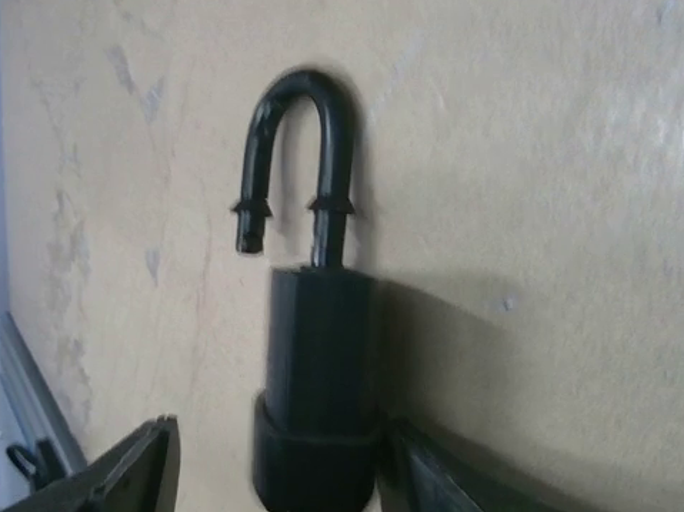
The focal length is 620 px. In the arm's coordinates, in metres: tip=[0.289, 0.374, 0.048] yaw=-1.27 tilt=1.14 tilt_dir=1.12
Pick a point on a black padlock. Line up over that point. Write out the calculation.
Black padlock: pixel (314, 414)
Going straight down, the gripper lands at: (279, 418)
Error right in the picture ≈ 0.016 m
Error up in the picture ≈ 0.005 m
Picture right, in the arm's axes = (cos(yaw), sin(yaw)) = (cos(-1.27), sin(-1.27)) = (0.296, -0.955)
Picture up, in the arm's axes = (-sin(yaw), cos(yaw)) = (0.955, 0.296)
Move = error right × picture right + error up × picture up = 0.016 × (0.296, -0.955) + 0.005 × (0.955, 0.296) = (0.010, -0.014) m
Goal = tip + move = (0.289, 0.374) + (0.010, -0.014) = (0.299, 0.360) m
Distance to move = √(0.010² + (-0.014)²) = 0.017 m
Already lined up (within 0.02 m)? 0.017 < 0.02, so yes
